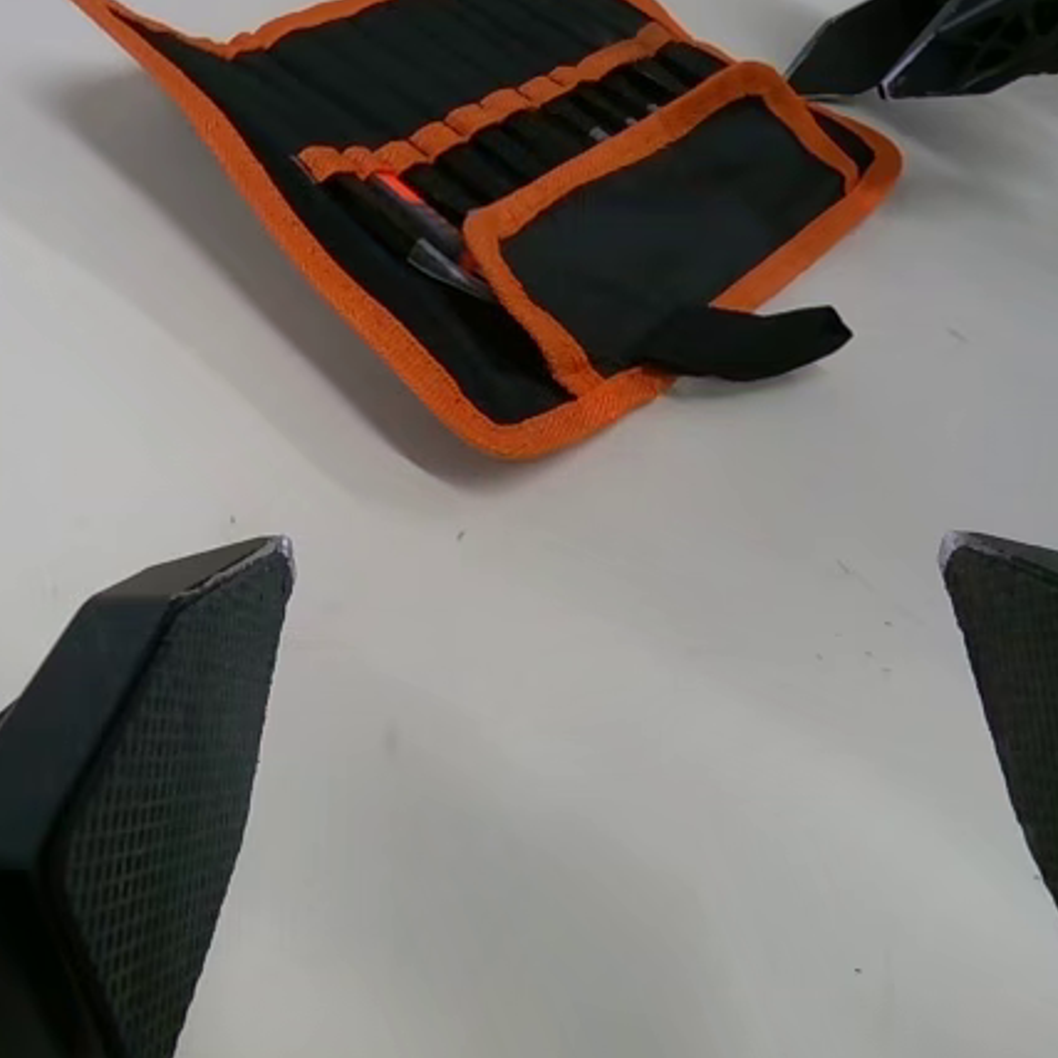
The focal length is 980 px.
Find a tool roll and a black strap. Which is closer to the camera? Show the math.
Tool roll: at (541, 189), depth: about 23.9 cm
Black strap: at (712, 343), depth: about 21.7 cm
Comparison: 21.7 < 23.9
Answer: black strap
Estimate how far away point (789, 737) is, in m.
0.170
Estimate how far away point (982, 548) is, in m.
0.094
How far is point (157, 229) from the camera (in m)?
0.217
